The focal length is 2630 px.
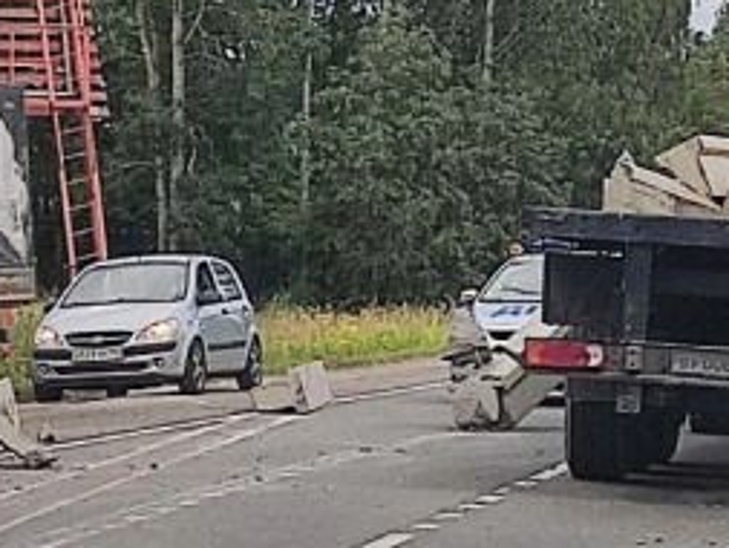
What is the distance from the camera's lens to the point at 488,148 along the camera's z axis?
6429cm

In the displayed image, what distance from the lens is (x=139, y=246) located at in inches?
2668

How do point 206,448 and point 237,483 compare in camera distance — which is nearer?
point 237,483

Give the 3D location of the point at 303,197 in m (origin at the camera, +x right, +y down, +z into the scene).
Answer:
(-1.50, -1.89, 65.15)

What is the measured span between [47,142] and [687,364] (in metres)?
46.7

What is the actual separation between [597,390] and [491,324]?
10.1 metres

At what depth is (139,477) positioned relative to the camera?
1738 cm

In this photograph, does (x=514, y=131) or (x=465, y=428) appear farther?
(x=514, y=131)

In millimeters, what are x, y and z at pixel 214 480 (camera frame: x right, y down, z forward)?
(-977, 1343, 17167)

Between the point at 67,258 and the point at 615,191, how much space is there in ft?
128

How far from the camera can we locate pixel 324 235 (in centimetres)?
6486

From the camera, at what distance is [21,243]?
27.3 meters

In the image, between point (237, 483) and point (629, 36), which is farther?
point (629, 36)

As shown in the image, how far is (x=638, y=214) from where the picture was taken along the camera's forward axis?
15.1 m

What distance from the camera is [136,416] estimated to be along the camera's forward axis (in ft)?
78.8

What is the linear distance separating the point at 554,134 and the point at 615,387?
53.7 meters

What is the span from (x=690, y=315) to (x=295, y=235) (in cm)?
5074

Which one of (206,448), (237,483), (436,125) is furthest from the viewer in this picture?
(436,125)

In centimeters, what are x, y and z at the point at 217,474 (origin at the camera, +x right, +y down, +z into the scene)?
(-99, 134, 1765)

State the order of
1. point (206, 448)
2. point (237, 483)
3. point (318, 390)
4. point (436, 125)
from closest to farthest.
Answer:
point (237, 483) < point (206, 448) < point (318, 390) < point (436, 125)

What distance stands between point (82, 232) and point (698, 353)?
152ft

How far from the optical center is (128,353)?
27065mm

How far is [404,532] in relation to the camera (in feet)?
45.3
